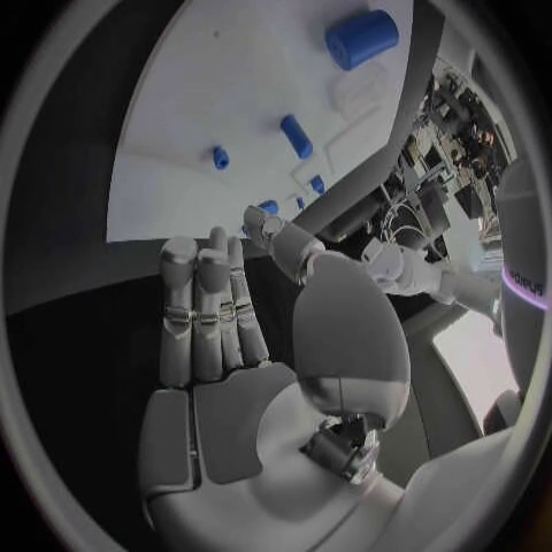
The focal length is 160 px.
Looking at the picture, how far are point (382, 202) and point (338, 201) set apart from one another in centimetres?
105.2

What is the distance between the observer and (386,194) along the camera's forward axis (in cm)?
97.5

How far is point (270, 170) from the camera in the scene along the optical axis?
7.88 inches

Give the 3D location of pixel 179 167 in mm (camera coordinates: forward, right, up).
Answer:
(118, -86, 82)

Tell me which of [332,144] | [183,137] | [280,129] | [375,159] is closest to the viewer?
[183,137]

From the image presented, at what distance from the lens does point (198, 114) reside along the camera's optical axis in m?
0.087

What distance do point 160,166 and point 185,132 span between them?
0.111ft

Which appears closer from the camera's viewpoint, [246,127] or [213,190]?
[246,127]

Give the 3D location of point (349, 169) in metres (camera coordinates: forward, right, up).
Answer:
(0.312, 0.185, 0.203)

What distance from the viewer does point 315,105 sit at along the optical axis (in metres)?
0.129

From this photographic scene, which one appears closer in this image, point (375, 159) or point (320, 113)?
point (320, 113)

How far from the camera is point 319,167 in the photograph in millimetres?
248

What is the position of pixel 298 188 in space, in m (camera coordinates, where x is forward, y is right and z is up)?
(0.285, 0.052, 0.138)

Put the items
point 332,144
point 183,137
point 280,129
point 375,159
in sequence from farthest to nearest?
point 375,159 > point 332,144 > point 280,129 > point 183,137

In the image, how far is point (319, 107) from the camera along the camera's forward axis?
5.25 inches

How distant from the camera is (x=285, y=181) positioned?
0.241 m

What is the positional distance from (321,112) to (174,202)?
7.68 inches

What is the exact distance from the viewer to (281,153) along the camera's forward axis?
17.8cm

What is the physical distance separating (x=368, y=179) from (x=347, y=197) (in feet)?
0.313

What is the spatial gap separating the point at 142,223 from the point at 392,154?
0.615m

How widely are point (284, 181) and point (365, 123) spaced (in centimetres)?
16.0

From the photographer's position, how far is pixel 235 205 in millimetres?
229

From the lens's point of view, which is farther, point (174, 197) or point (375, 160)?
point (375, 160)
